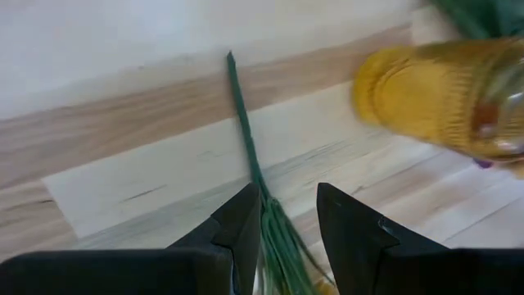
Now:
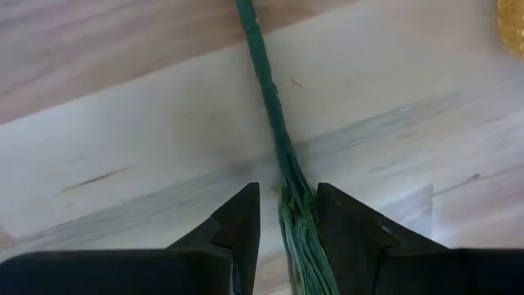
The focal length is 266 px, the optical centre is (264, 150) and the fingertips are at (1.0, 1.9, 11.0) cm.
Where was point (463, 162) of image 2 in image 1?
[352, 179]
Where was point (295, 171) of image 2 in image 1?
[262, 185]
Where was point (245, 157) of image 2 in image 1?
[232, 179]
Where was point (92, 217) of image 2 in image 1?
[133, 220]
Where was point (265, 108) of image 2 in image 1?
[246, 149]
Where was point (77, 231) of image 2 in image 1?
[121, 231]
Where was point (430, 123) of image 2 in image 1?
[331, 157]
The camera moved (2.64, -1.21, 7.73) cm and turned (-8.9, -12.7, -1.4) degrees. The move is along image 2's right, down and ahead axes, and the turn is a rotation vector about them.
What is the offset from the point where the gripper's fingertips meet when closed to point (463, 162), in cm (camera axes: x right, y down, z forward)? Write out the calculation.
Same point in image 1: (352, 179)
Lens distortion: small
Corrected for the turn = (352, 179) rotated by (8.9, 12.7, 1.4) degrees = (423, 141)
Parallax in x = 423 − 463 = -40 px
Pixels from centre = 423 − 264 = 159 px
Depth = (focal length × move right − pixels from centre × move ahead) ÷ parallax = (266 × 2.64 − 159 × 7.73) ÷ (-40) = (702.24 − 1229.07) ÷ (-40) = -526.83 ÷ (-40) = 13.2 cm
Right of the camera = (x − centre x) × depth ÷ focal length = (463 − 264) × 13.2 ÷ 266 = 9.9 cm
Down from the camera = (y − centre y) × depth ÷ focal length = (162 − 150) × 13.2 ÷ 266 = 0.6 cm
Offset = (right, down, depth) − fingertips = (9.9, 0.6, 13.2) − (1.0, 1.9, 11.0) = (8.9, -1.3, 2.2) cm
Between the fingers? no
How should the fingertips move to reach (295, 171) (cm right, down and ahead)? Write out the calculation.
Same point in image 1: (262, 185)
Lens distortion: small
Corrected for the turn = (262, 185) rotated by (8.9, 12.7, 1.4) degrees = (321, 144)
Parallax in y = 144 − 171 = -27 px
Pixels from centre = 144 − 150 = -6 px
Depth = (focal length × move down − pixels from centre × move ahead) ÷ parallax = (266 × (-1.21) − (-6) × 7.73) ÷ (-27) = (-321.86 − (-46.38)) ÷ (-27) = -275.48 ÷ (-27) = 10.2 cm
Right of the camera = (x − centre x) × depth ÷ focal length = (295 − 264) × 10.2 ÷ 266 = 1.2 cm
Down from the camera = (y − centre y) × depth ÷ focal length = (171 − 150) × 10.2 ÷ 266 = 0.8 cm
Offset = (right, down, depth) − fingertips = (1.2, 0.8, 10.2) − (1.0, 1.9, 11.0) = (0.2, -1.1, -0.8) cm
Between the fingers? maybe
